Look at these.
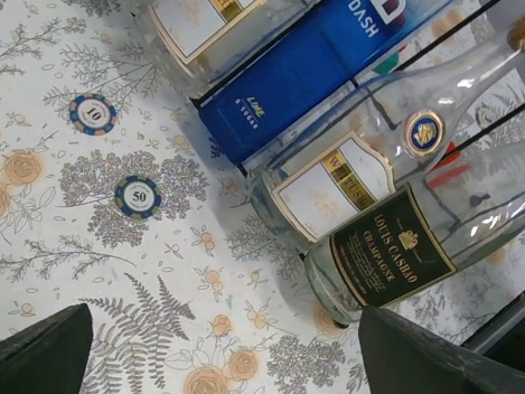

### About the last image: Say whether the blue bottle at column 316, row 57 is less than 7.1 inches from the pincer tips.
nope

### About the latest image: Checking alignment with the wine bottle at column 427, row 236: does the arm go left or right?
right

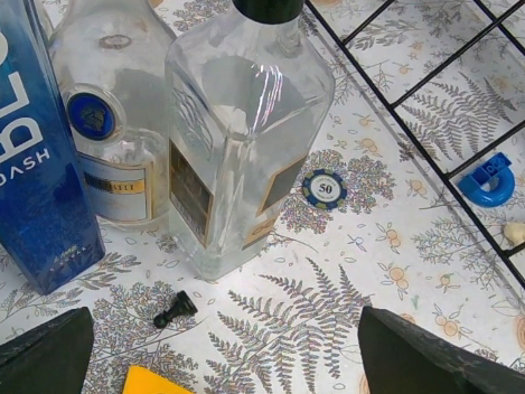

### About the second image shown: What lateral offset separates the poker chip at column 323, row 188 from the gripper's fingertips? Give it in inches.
3.3 inches right

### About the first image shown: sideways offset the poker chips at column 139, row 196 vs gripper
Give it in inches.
3.1 inches left

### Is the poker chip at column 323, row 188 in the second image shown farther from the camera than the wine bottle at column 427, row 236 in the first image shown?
yep

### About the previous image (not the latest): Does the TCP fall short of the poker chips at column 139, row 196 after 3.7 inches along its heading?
yep

